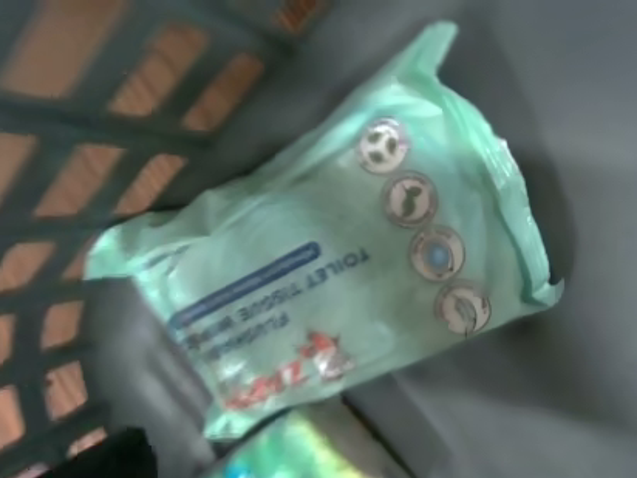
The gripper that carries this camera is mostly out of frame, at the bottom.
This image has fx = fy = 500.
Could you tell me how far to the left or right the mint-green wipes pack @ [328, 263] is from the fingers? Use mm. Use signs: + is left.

12

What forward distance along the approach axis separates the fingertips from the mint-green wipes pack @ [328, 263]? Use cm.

4.8

